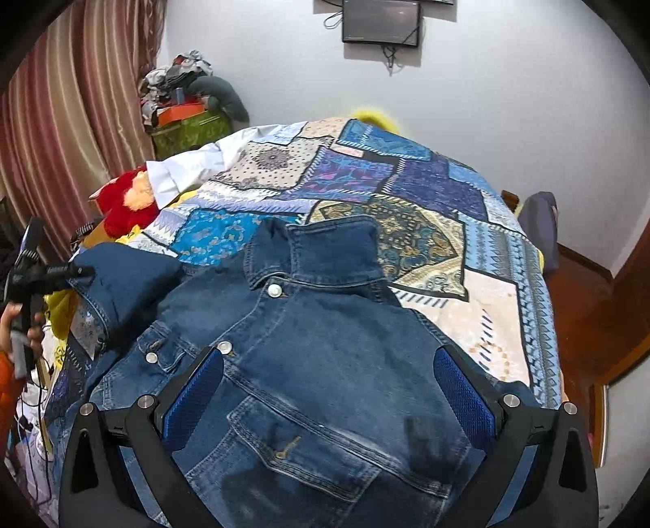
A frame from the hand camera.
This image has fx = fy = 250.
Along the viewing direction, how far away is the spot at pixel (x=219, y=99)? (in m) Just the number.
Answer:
1.236
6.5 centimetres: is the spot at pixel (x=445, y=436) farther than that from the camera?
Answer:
yes
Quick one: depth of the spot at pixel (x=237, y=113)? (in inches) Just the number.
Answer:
54.7
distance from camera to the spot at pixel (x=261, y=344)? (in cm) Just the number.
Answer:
25.5
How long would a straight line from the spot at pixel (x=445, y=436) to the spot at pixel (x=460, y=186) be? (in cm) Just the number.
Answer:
50.4
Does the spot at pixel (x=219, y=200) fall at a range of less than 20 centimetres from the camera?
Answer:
no
